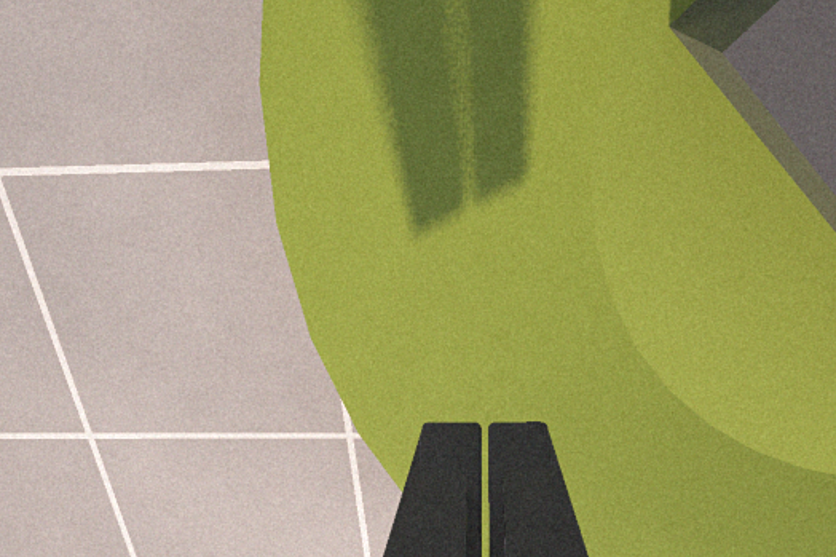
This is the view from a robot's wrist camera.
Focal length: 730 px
How close are the fingertips to the plate near (680, 348), distance-wise? Answer in a sentence.
The gap from the gripper tips to the plate near (680, 348) is around 49 millimeters.
Give the end-effector-frame move to the spot at (268, 232), all three parts. Answer in a sentence.
The three-part move needed to put the fingertips on the spot at (268, 232) is 41 millimeters to the left, 18 millimeters up and 40 millimeters forward.
Measure how far the spot at (23, 225) is from the gripper's fingertips. Answer in a sentence.
The gap from the gripper tips to the spot at (23, 225) is around 99 millimeters.
